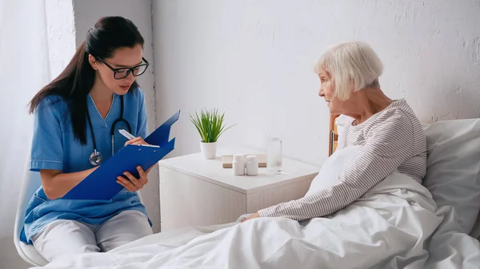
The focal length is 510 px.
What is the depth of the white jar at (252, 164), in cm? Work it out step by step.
Edge pixels: (252, 155), (252, 175)
True size ≈ 8.5 cm
Apparent size = 175 − 155 = 20 px
Distance = focal length × true size ÷ apparent size = 510 × 8.5 ÷ 20 = 216.8 cm
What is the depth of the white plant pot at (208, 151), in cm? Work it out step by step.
Edge pixels: (208, 142), (208, 159)
True size ≈ 8.0 cm
Apparent size = 159 − 142 = 17 px
Distance = focal length × true size ÷ apparent size = 510 × 8.0 ÷ 17 = 240.0 cm
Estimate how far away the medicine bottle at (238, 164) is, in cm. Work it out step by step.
Edge pixels: (239, 154), (239, 175)
True size ≈ 8.6 cm
Apparent size = 175 − 154 = 21 px
Distance = focal length × true size ÷ apparent size = 510 × 8.6 ÷ 21 = 208.9 cm
